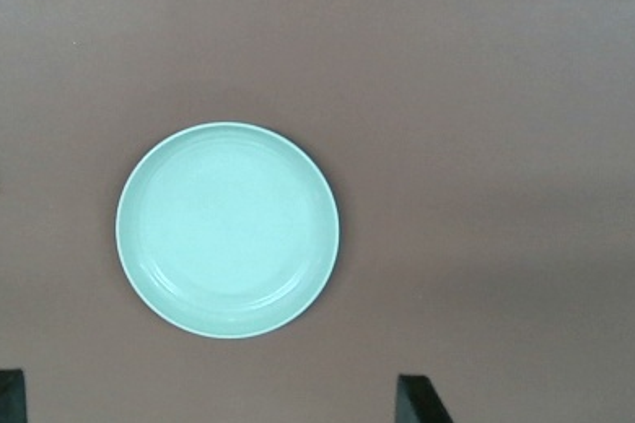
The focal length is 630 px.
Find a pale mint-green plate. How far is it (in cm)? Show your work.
Location: (227, 213)
Edges: (150, 152), (305, 307)
Apparent span = √((305 − 150)² + (307 − 152)²) = 219 px
True span ≈ 19.8 cm
Depth = focal length × true span / apparent span = 630 × 19.8 / 219 = 57.0 cm
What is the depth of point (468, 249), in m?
0.580
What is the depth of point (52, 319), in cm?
60.6
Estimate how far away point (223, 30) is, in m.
0.557
